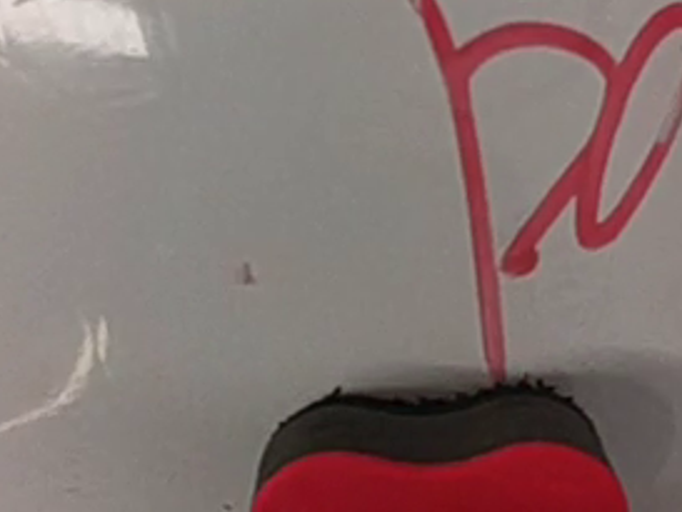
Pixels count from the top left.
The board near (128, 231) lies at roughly 87 millimetres from the camera.
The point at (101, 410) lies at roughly 95 millimetres from the camera.
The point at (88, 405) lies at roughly 94 millimetres from the camera.
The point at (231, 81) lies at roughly 81 millimetres from the camera.
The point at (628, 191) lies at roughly 86 millimetres from the camera.
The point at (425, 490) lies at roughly 77 millimetres from the camera.
